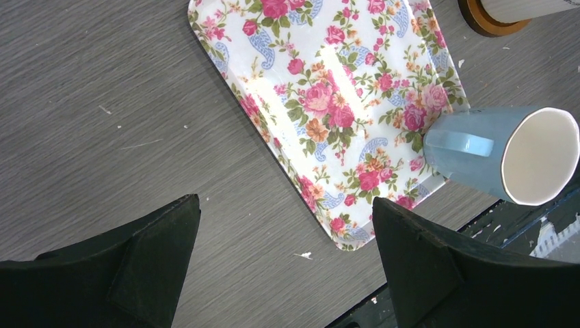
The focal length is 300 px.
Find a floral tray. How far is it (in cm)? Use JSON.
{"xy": [335, 66], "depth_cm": 29.3}
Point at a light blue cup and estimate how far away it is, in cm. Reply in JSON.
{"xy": [504, 149], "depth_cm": 22.7}
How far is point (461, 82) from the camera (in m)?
0.339
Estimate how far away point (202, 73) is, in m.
0.268
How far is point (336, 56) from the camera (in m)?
0.291
